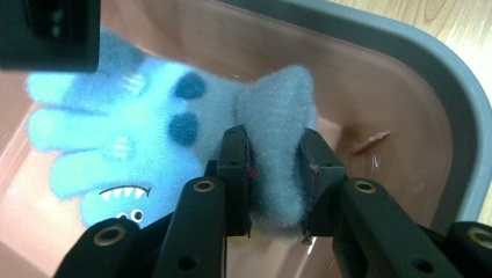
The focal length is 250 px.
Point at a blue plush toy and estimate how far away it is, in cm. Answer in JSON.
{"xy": [134, 118], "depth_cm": 9.9}
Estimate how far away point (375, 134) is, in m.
0.127
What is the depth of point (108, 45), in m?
0.094
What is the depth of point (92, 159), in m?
0.101
